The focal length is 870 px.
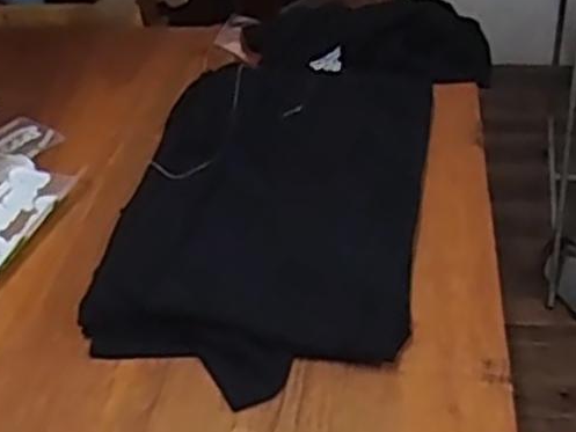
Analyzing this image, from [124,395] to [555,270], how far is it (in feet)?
4.623

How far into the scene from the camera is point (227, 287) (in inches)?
41.06

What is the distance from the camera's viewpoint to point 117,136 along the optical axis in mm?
1338

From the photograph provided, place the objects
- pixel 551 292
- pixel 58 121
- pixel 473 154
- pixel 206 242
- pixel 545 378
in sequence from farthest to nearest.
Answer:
pixel 551 292, pixel 545 378, pixel 58 121, pixel 473 154, pixel 206 242

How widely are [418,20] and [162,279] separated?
69.3cm

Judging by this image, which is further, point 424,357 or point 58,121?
point 58,121

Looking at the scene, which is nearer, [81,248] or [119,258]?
[119,258]

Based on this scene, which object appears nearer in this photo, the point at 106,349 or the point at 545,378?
the point at 106,349

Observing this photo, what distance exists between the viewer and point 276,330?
102.5cm

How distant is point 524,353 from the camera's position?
76.39 inches

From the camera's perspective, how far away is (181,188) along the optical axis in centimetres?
116.9

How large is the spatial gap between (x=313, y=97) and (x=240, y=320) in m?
0.471

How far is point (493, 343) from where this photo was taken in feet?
3.257

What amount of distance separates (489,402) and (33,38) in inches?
42.74

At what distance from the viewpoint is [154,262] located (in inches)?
40.63

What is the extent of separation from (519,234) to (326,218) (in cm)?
115.6

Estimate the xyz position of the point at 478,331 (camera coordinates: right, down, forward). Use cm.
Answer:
(22.3, 13.6, 100.7)

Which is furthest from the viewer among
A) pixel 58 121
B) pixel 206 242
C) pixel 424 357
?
pixel 58 121

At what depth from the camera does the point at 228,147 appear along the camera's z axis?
4.101 ft

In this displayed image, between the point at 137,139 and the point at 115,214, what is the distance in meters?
0.174

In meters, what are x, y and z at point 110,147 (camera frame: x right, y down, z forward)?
(-0.256, -0.099, 1.313)

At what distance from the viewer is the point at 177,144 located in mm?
1233

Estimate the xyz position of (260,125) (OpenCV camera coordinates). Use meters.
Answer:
(-0.040, -0.133, 1.299)
